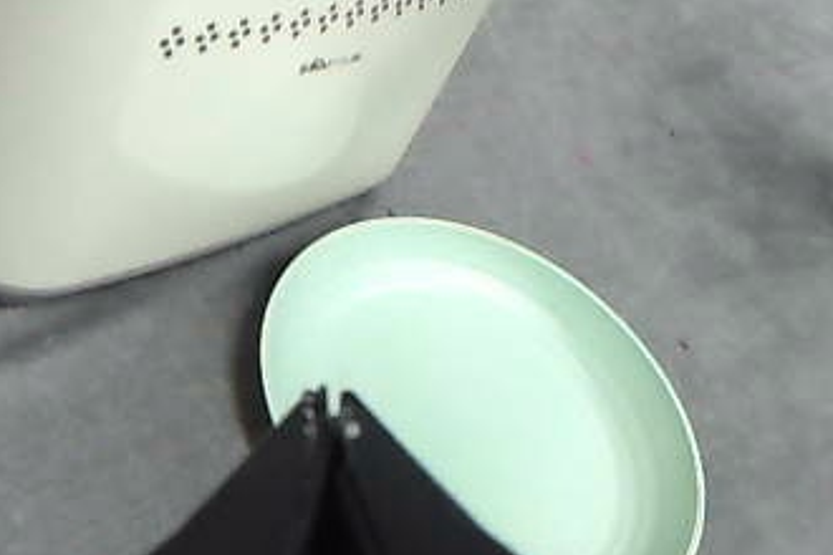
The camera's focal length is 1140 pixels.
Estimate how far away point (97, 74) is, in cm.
36.2
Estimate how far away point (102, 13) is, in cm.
34.5
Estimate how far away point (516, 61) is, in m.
0.72
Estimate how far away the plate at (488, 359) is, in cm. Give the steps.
Actual span ≈ 20.3 cm
Opposite edges: (288, 265), (702, 516)
Span in the image = √((702 - 288)² + (516 - 265)²) = 484 px
Distance from the camera = focal length · actual span / span in the image = 1140 · 20.3 / 484 = 47.8 cm
